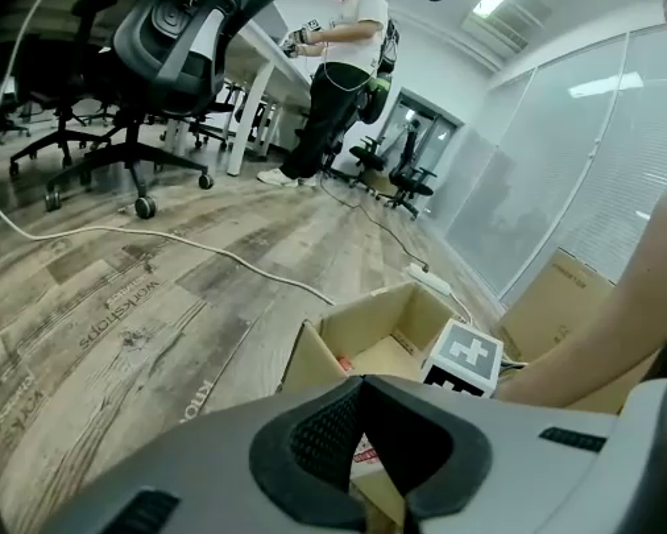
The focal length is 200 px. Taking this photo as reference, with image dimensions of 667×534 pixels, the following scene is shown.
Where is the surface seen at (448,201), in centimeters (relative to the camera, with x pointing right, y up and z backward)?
(141.1, 84.9, -218.6)

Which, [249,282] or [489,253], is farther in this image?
[489,253]

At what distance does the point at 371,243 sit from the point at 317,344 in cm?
84.6

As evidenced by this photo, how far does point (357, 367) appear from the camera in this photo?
327 mm

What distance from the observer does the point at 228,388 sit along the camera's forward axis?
0.244 meters

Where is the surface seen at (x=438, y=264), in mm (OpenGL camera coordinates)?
(692, 25, -1210)

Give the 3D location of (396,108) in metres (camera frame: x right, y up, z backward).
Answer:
(0.970, 2.691, -2.791)

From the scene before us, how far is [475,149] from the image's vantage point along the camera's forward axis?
190.7 centimetres

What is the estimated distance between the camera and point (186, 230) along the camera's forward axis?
0.518m

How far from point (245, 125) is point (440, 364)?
135.8cm

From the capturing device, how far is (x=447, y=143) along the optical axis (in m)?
2.833

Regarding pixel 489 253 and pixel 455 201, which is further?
pixel 455 201

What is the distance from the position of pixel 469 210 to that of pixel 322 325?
205.8cm

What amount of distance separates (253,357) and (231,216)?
1.812ft

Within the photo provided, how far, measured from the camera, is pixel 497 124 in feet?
5.057

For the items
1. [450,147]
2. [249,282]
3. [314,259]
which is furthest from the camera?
[450,147]

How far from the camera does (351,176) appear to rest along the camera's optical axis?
3.069 metres

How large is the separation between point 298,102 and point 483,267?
229.2cm

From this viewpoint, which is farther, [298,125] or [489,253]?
[298,125]

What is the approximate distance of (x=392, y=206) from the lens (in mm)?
2590

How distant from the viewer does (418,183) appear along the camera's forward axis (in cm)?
225.9

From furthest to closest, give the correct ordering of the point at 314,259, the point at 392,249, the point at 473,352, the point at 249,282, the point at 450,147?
the point at 450,147 → the point at 392,249 → the point at 314,259 → the point at 249,282 → the point at 473,352

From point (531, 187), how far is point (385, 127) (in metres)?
2.627
